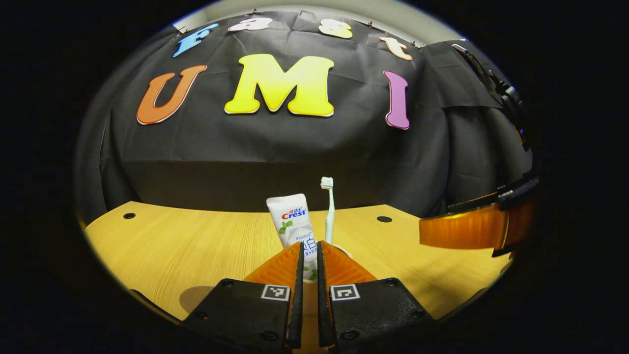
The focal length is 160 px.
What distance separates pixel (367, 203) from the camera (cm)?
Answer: 59 centimeters.
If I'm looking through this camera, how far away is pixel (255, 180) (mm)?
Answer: 457 millimeters.
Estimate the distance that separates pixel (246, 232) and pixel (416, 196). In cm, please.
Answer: 77 centimeters.
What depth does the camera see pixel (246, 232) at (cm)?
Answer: 36 centimeters.
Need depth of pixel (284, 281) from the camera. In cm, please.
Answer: 8 centimeters.
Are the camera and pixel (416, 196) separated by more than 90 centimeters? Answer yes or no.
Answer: No.
